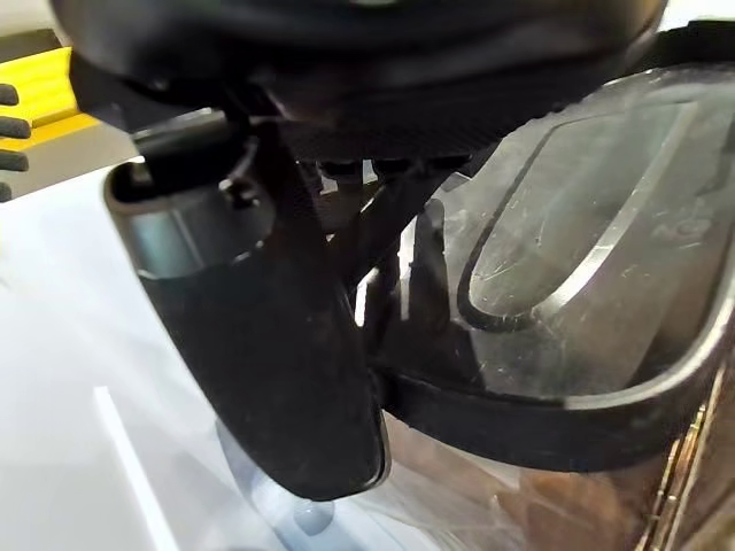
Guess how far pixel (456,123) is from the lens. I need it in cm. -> 6.1
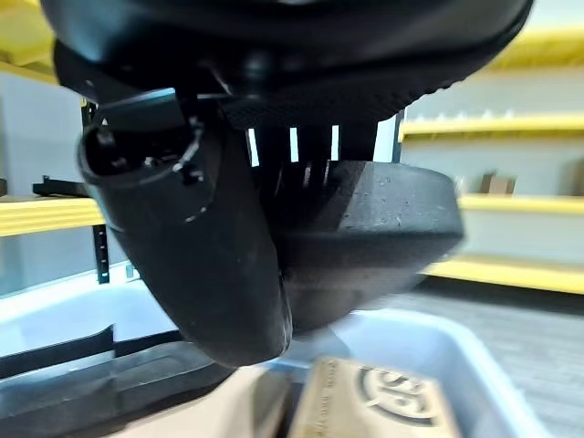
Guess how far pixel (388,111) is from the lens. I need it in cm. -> 6.4
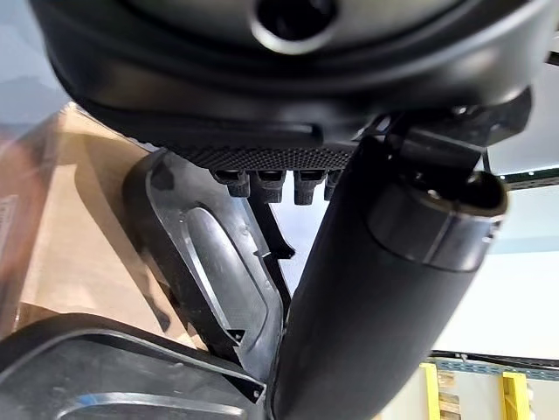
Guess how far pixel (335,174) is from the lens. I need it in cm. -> 12.6
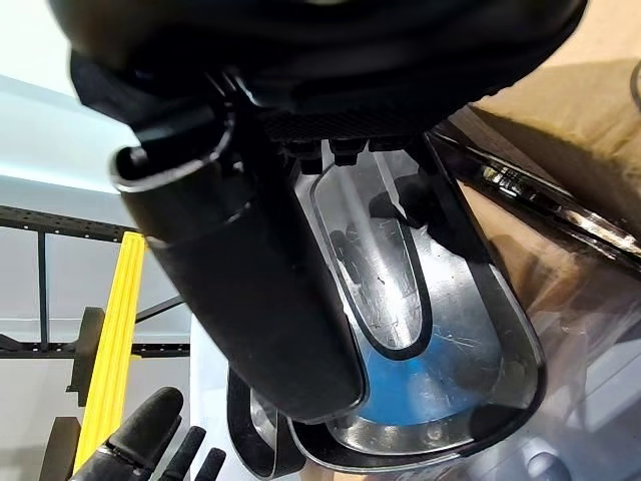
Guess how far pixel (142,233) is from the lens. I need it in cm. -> 5.3
